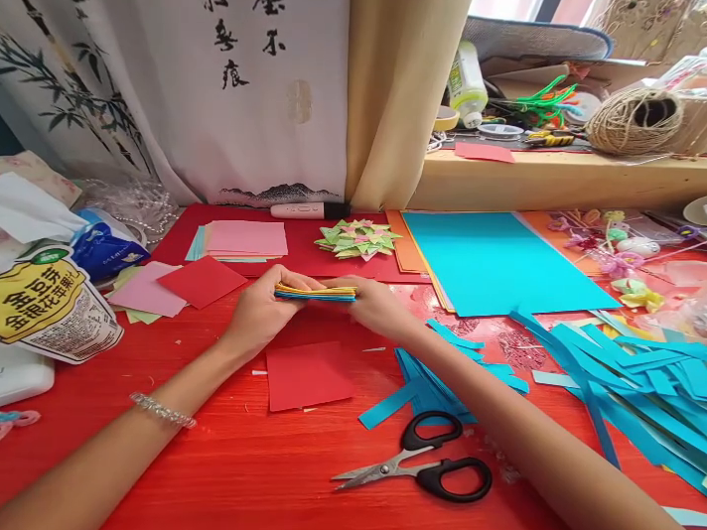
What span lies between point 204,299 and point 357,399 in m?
0.23

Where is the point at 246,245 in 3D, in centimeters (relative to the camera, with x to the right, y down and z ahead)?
(-15.4, -3.6, 45.1)

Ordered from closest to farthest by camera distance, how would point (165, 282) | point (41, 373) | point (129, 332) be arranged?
point (41, 373)
point (129, 332)
point (165, 282)

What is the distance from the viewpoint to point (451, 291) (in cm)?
39.7

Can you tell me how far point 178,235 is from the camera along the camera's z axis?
45.5 centimetres

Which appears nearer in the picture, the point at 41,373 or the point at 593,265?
the point at 41,373

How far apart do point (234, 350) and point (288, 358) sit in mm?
65

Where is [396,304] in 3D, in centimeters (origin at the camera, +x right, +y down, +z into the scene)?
(4.0, 4.9, 29.6)

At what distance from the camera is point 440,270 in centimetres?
43.5

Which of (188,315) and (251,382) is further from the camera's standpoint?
(188,315)

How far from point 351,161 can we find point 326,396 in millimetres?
398

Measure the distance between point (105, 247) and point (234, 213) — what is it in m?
0.22

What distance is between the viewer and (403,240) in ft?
1.60

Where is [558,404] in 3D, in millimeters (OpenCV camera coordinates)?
(185, 167, 279)

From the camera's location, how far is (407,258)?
453 millimetres

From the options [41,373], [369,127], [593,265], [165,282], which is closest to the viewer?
[41,373]

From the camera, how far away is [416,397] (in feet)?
0.90

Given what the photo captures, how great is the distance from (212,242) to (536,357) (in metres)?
0.45

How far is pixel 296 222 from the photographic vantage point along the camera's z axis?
52.3 centimetres

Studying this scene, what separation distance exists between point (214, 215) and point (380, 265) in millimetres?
295

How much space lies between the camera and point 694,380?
27.2 centimetres

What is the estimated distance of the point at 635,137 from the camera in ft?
1.58
